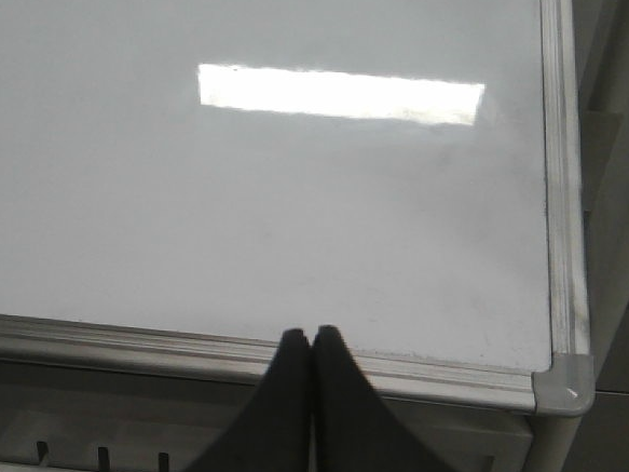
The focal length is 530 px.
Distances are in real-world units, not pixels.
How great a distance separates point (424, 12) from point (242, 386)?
0.248 meters

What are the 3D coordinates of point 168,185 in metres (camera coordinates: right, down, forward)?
(-0.080, -0.028, 0.290)

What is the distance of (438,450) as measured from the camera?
310 millimetres

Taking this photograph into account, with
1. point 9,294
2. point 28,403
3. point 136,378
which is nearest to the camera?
point 9,294

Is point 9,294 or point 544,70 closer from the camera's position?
point 9,294

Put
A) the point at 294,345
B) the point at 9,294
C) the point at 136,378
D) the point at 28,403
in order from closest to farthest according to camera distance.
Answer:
the point at 294,345, the point at 9,294, the point at 136,378, the point at 28,403

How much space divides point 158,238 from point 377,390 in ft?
0.454

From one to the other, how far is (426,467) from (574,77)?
0.311 m

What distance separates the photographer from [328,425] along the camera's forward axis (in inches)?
3.06

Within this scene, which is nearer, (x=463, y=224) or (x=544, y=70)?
(x=463, y=224)

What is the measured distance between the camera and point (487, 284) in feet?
0.942

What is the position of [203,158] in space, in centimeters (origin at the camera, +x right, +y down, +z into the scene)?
(-6.2, -4.4, 29.5)

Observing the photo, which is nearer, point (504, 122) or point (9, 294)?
point (9, 294)

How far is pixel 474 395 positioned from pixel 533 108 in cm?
16.9

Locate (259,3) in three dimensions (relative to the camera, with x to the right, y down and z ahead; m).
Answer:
(-0.034, -0.142, 0.321)

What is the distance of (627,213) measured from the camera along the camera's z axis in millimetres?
261

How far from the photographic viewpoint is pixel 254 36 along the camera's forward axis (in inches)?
12.43

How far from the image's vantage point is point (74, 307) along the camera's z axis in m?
0.271

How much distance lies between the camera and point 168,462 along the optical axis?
36.4 centimetres

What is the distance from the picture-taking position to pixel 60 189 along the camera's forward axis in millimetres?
285

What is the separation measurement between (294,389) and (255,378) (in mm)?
188

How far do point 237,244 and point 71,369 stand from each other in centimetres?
11.7

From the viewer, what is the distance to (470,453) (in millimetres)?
313
